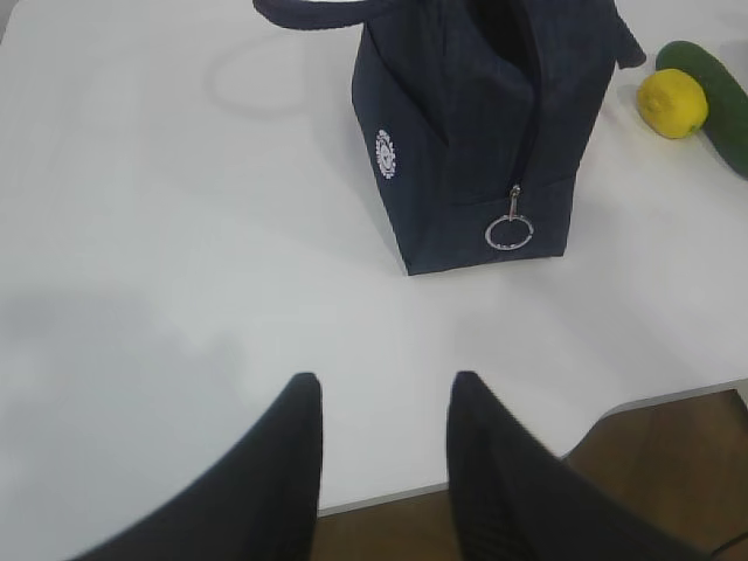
Is the bag at x=479, y=94 leftwards compared to the claw?
no
How far does the TCP still need to travel forward to reach the level of the bag at x=479, y=94 (millimeters)?
216 millimetres
